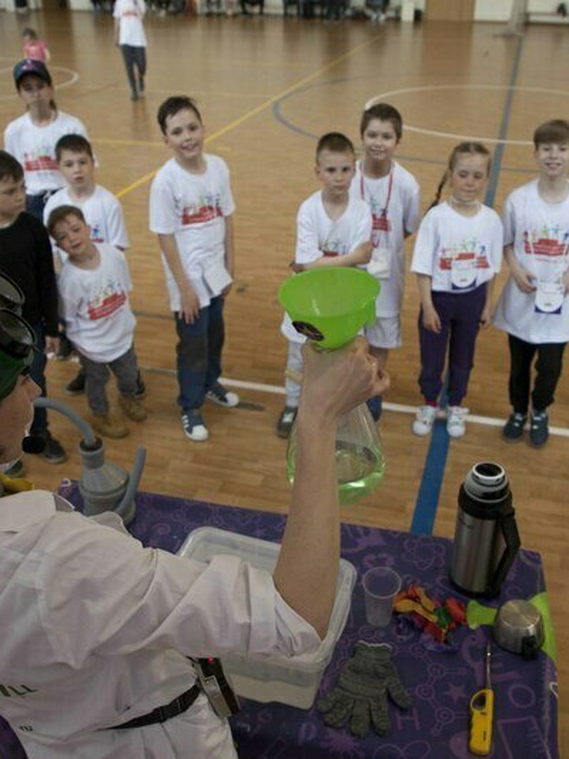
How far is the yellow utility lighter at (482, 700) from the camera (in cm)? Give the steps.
Edges: (486, 644), (480, 756)
True size ≈ 29.4 cm
Apparent size = sqrt((486 - 480)^2 + (756 - 644)^2) = 112 px
Focal length ≈ 700 px
Distance from the camera = focal length * true size / apparent size = 700 * 29.4 / 112 = 183.8 cm
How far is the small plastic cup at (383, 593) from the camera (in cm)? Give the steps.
Edges: (381, 566), (381, 628)
True size ≈ 19.0 cm
Apparent size = 628 - 566 = 62 px
Distance from the camera = focal length * true size / apparent size = 700 * 19.0 / 62 = 214.5 cm
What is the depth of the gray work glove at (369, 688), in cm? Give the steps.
Edges: (387, 644), (333, 728)
True size ≈ 27.2 cm
Apparent size = sqrt((387 - 333)^2 + (728 - 644)^2) = 100 px
Distance from the camera = focal length * true size / apparent size = 700 * 27.2 / 100 = 190.4 cm
